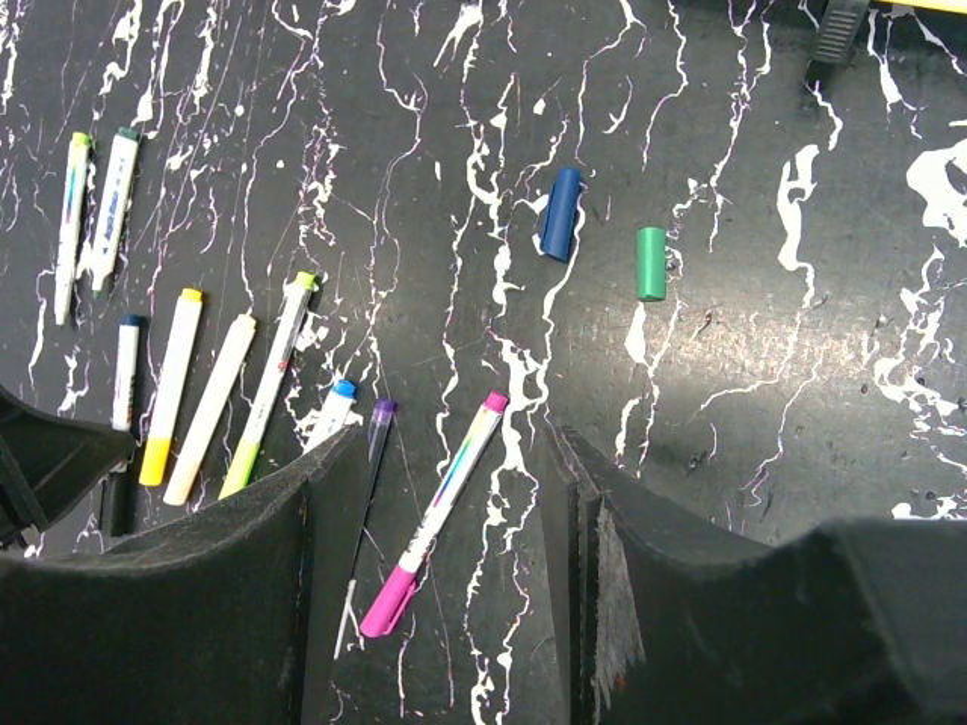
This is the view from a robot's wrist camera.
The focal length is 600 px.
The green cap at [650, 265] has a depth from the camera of 26 cm.
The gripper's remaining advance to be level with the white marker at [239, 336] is 15 cm.
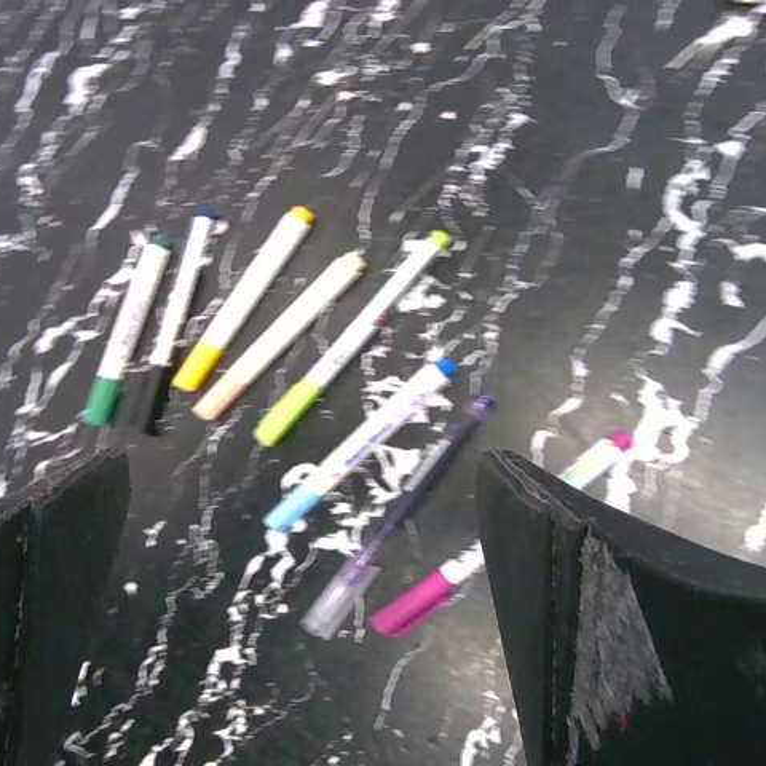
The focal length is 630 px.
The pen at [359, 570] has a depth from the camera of 30 cm.
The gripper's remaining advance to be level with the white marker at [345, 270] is 18 cm.
